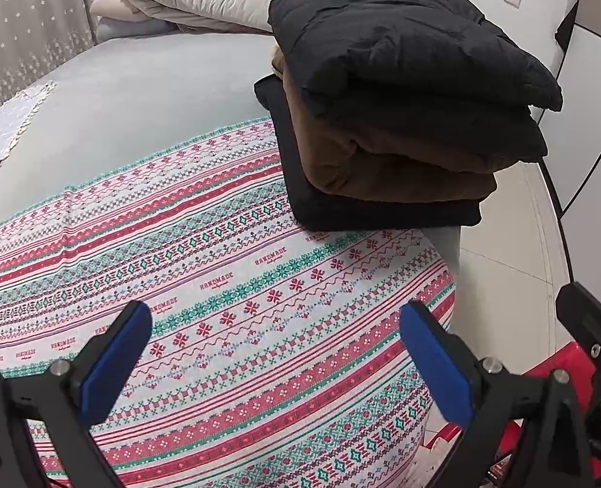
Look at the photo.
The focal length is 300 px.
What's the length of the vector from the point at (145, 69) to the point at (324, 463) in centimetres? Around 110.9 cm.
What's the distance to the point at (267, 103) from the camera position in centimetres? Around 57.9 cm.
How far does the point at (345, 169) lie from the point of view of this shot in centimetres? Around 35.2 cm.
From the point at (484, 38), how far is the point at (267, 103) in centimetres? Around 45.7 cm.
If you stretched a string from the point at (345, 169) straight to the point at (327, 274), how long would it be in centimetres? Around 12.9 cm.
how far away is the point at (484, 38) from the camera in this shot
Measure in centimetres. Around 22.4 cm.
